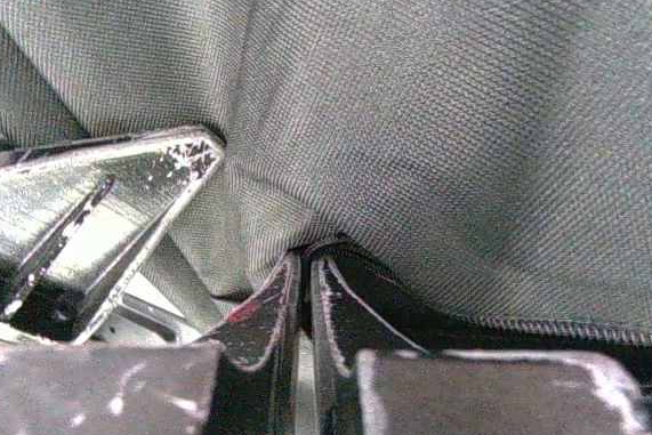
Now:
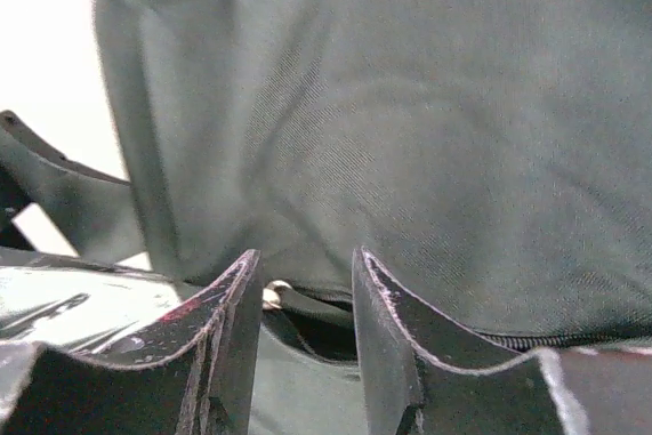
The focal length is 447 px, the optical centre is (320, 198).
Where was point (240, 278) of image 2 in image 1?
on the gripper
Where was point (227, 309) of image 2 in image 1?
on the gripper
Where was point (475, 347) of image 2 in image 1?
on the gripper
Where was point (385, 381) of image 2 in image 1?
on the gripper
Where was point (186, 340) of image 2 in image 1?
on the gripper
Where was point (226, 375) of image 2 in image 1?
on the gripper
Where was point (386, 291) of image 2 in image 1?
on the gripper
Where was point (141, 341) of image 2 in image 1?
on the gripper
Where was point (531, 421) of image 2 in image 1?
on the gripper
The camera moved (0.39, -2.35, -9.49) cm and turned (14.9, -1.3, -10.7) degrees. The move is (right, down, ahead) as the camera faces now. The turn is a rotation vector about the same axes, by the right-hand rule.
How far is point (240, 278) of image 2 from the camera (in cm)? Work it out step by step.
Same point in image 1: it moves with the camera, so can't triangulate
Depth ~ 11.3 cm
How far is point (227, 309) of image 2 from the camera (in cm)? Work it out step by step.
Same point in image 1: it moves with the camera, so can't triangulate
Depth ~ 9.4 cm
